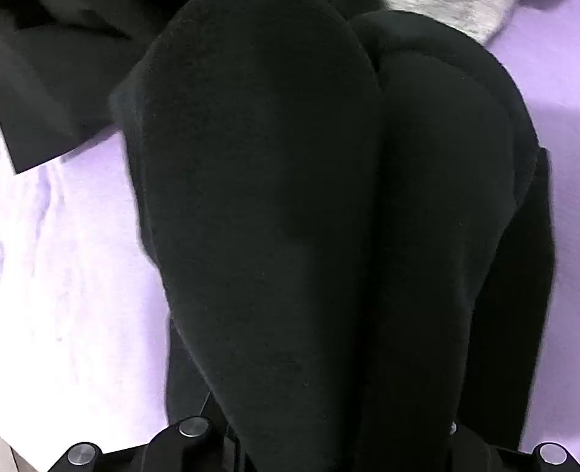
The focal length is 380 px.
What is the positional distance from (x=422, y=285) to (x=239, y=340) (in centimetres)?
4.0

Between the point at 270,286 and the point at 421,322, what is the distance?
33mm

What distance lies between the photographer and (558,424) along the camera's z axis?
206 mm

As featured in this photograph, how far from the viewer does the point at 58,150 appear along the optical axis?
1.138 ft

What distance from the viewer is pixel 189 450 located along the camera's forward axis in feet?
0.254

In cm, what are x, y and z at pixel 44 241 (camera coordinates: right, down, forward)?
(-31.4, 0.0, 40.9)

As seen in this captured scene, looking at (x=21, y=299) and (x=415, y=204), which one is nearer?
(x=415, y=204)

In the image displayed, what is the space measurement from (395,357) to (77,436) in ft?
1.712

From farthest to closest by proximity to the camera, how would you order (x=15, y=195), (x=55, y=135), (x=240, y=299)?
(x=15, y=195) > (x=55, y=135) > (x=240, y=299)

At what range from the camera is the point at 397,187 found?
0.272ft

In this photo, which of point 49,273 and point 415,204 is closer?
point 415,204

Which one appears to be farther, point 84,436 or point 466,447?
point 84,436

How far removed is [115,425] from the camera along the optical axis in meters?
0.368

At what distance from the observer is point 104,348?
1.193 ft

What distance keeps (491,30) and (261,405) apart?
0.839 feet

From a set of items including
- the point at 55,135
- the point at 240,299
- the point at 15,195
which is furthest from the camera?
the point at 15,195

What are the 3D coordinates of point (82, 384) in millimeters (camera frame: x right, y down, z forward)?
(-260, 175, 389)

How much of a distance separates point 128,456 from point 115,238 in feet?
0.986

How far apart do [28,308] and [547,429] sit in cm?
61.5

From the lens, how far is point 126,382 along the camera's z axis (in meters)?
0.352

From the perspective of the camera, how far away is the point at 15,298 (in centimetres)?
45.3

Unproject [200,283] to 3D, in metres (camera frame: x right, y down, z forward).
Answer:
(-0.018, 0.009, 0.072)

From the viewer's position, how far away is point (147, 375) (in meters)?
0.336
